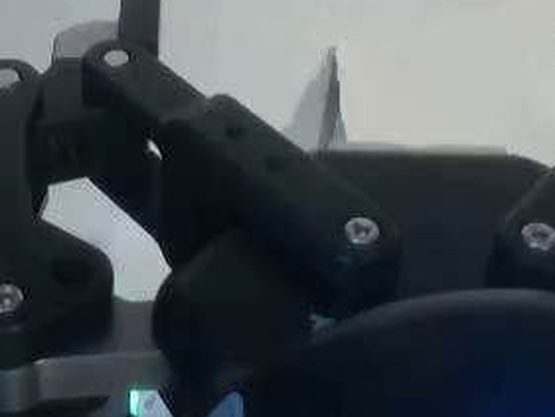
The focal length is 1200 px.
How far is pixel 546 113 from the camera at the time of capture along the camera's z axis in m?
0.747

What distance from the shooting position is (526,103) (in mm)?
740

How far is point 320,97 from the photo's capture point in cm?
73.6

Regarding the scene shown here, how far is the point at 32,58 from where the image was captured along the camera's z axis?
0.711 m

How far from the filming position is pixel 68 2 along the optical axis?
0.679m

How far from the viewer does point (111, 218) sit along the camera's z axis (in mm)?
821

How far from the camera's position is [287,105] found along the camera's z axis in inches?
29.16

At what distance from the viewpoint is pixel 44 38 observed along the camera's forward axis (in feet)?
2.294
